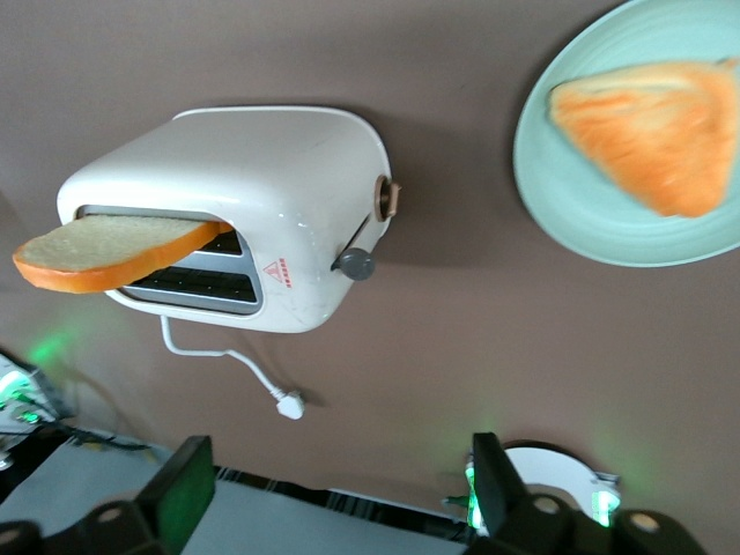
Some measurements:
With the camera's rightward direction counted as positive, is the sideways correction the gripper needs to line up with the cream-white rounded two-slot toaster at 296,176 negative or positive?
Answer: negative
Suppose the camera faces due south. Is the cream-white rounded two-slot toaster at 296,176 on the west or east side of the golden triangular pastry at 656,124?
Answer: east
